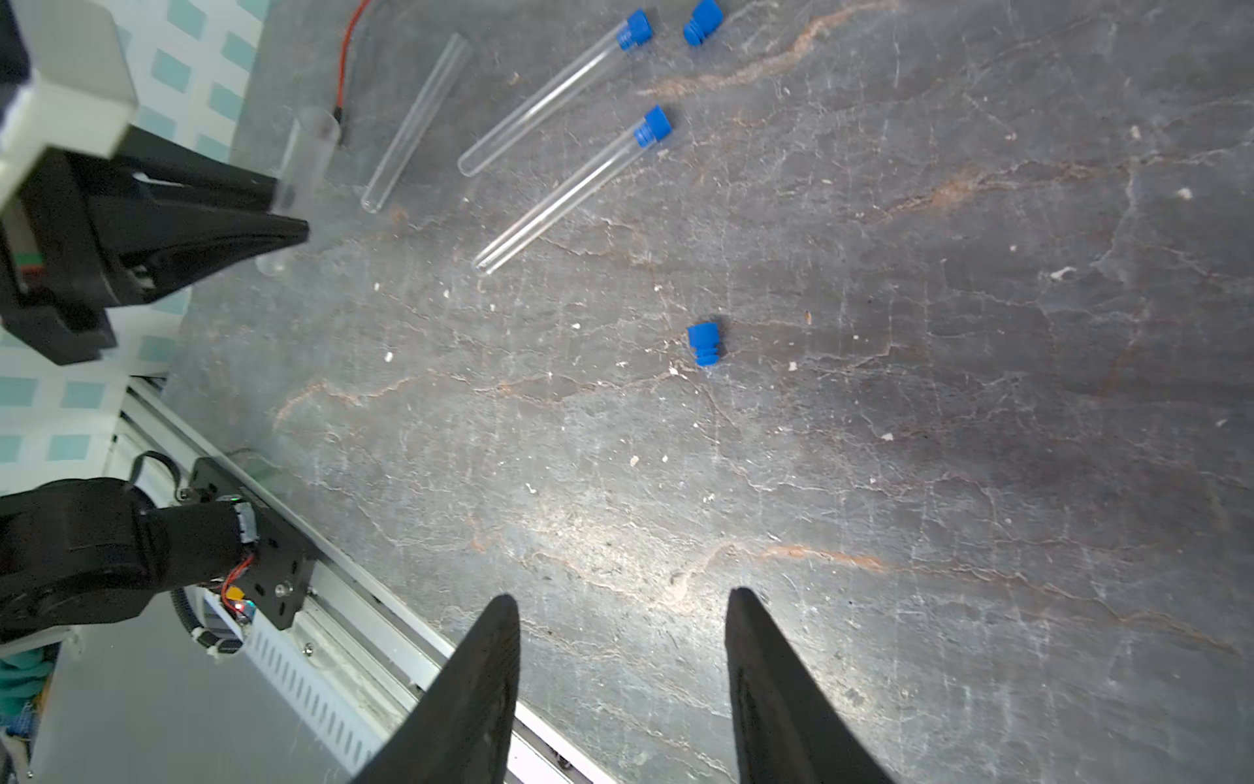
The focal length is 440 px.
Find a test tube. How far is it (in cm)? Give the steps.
Location: (650, 129)
Opposite edges: (478, 270), (666, 116)
Span in the image = √((666 − 478)² + (270 − 116)²) = 243 px
Actual span ≈ 16.2 cm
Distance from the camera = focal length × actual span ÷ span in the image = 440 × 16.2 ÷ 243 = 29.3 cm
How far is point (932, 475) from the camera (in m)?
0.202
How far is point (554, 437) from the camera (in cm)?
28.5
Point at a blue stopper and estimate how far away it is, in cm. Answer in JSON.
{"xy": [694, 28], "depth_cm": 26.3}
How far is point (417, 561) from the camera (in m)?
0.324
